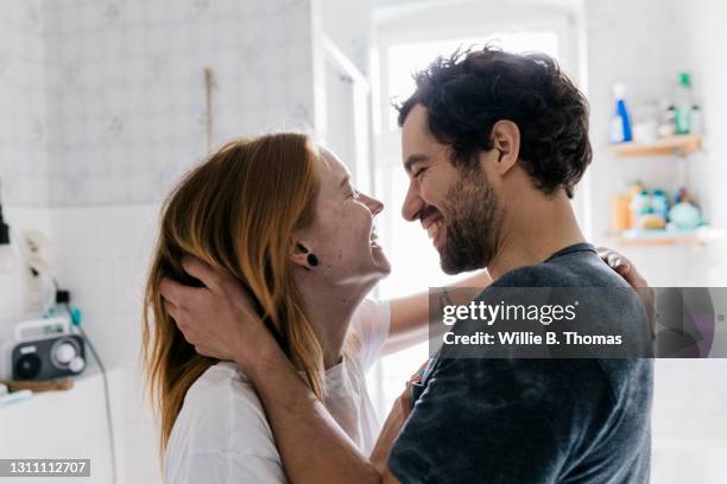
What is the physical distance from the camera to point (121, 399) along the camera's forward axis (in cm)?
203

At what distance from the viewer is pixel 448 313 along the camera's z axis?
4.61 ft

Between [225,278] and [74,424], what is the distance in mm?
1143

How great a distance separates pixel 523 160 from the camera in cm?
98

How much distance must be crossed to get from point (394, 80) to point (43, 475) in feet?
8.16

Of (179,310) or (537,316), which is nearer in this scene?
(537,316)

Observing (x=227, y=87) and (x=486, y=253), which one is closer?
(x=486, y=253)

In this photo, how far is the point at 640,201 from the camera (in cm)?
274

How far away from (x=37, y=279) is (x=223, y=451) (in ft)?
4.62

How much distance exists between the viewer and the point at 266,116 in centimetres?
192

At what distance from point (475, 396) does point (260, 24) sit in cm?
151

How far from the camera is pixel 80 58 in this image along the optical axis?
206 cm

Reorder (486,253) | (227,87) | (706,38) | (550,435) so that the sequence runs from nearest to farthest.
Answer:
(550,435) → (486,253) → (227,87) → (706,38)

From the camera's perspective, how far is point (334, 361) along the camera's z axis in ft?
3.90

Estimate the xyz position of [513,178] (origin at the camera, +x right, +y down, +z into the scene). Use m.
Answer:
(0.23, -0.10, 0.98)

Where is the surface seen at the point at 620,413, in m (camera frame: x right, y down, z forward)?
(0.31, 0.21, 0.77)

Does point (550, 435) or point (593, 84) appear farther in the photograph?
point (593, 84)

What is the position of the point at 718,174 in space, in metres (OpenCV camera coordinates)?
(1.35, -0.26, 2.44)

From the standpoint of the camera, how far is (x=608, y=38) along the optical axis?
2926 millimetres

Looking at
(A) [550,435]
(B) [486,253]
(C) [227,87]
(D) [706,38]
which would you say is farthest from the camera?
(D) [706,38]

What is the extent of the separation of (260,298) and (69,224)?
52.6 inches

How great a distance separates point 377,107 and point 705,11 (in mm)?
1562

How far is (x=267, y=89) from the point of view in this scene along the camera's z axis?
1922mm
